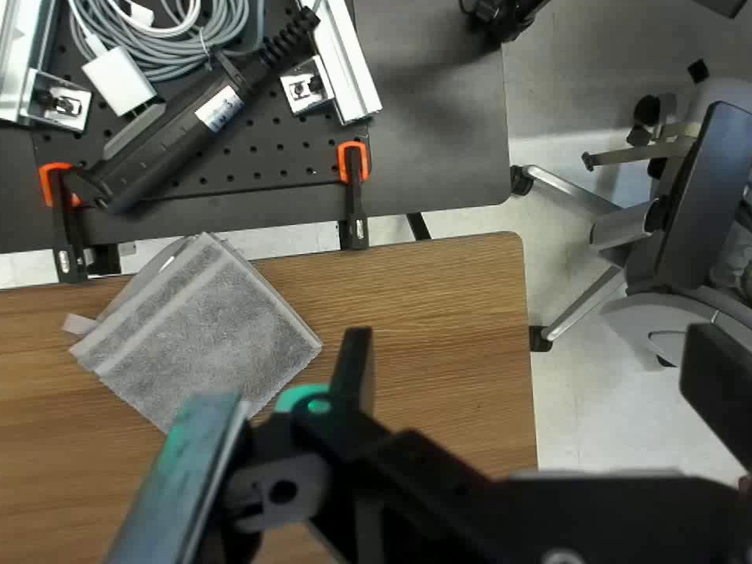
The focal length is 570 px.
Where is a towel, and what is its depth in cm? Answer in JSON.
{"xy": [202, 338], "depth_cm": 56.0}
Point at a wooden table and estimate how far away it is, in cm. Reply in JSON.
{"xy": [435, 314], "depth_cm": 65.3}
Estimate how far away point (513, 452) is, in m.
0.70
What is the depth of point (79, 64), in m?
0.53
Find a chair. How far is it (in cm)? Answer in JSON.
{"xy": [697, 189], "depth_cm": 80.3}
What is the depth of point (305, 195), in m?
0.61
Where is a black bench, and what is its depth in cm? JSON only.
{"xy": [441, 157], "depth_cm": 63.2}
